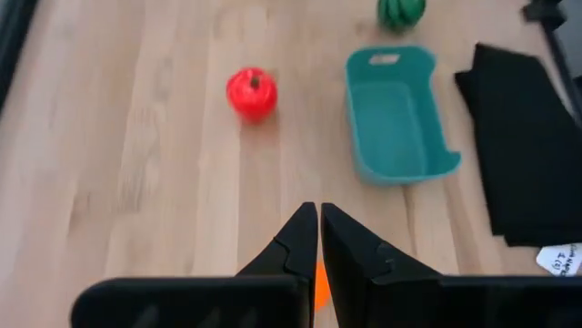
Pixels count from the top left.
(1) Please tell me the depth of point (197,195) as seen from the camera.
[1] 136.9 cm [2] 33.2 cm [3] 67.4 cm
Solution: [2] 33.2 cm
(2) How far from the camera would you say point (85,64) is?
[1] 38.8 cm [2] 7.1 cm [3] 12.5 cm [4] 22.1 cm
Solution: [1] 38.8 cm
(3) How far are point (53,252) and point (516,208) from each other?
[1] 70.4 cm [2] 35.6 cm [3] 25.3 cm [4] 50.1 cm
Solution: [4] 50.1 cm
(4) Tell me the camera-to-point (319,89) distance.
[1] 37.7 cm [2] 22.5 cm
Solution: [1] 37.7 cm
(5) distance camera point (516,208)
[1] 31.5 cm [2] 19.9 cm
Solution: [1] 31.5 cm
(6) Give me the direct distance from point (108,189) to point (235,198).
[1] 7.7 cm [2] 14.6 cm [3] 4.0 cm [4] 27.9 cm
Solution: [2] 14.6 cm
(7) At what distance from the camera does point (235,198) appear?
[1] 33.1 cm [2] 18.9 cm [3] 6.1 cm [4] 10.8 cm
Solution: [1] 33.1 cm
